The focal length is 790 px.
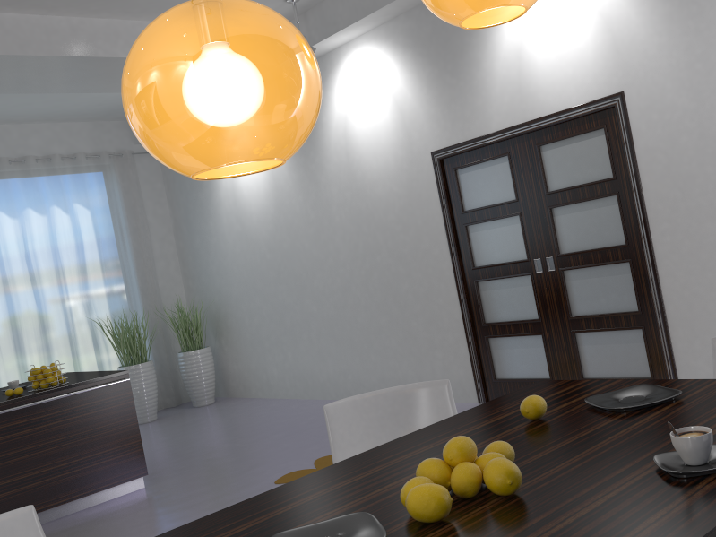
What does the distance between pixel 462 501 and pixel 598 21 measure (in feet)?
13.8

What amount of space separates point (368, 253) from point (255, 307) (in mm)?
2067

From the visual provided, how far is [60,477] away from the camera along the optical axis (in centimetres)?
536

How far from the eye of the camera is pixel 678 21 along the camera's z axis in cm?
468

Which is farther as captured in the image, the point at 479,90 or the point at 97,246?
the point at 97,246

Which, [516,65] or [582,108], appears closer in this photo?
[582,108]

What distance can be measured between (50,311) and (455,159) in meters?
5.07

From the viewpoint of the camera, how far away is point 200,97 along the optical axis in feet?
4.20

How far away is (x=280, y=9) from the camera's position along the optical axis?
665 cm

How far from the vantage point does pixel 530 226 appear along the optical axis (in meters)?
5.77

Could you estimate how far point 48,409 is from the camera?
5358 millimetres

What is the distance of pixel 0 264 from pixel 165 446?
2930mm

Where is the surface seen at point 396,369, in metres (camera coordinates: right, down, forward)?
(0.35, 0.90, 7.11)

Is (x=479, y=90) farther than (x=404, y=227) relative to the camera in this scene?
No

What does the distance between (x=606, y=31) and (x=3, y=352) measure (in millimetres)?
6760

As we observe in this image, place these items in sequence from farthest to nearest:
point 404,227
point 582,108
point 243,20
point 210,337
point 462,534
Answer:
1. point 210,337
2. point 404,227
3. point 582,108
4. point 462,534
5. point 243,20

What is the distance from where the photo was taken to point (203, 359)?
29.9 ft

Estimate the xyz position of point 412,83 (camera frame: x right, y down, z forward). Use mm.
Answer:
(444, -1497, 6418)

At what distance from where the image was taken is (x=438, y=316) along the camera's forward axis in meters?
6.60

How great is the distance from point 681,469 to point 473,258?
4.73 metres

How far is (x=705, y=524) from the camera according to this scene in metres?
1.32

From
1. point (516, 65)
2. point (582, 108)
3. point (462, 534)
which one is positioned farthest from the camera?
point (516, 65)

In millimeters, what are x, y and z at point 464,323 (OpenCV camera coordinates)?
(857, 439, 6373)
